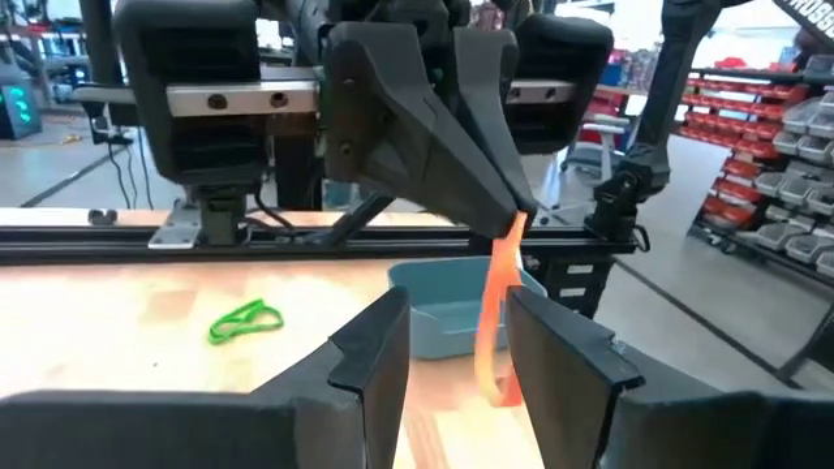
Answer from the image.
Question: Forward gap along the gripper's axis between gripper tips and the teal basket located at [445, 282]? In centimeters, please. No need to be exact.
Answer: 34

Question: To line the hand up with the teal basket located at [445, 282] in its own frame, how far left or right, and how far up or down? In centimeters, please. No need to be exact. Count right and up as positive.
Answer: (2, -16)

